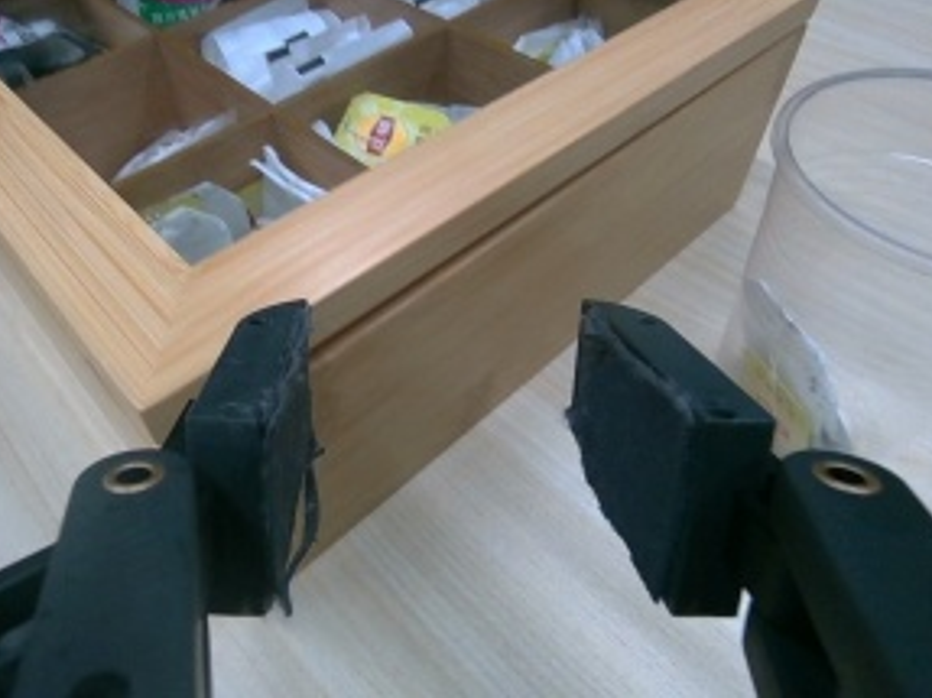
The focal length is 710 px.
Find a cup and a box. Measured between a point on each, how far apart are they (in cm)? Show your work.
Cup: pixel (907, 284), depth ≈ 13.0 cm
Box: pixel (527, 212), depth ≈ 16.6 cm
Offset across the image ≈ 6.6 cm
Depth offset = 16.6 − 13.0 = 3.6 cm
Distance = √(offset across the image² + depth offset²) = √(6.6² + 3.6²) = 7.5 cm
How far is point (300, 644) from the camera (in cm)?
17.5
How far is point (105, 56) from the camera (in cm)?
22.8
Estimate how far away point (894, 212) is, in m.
0.175
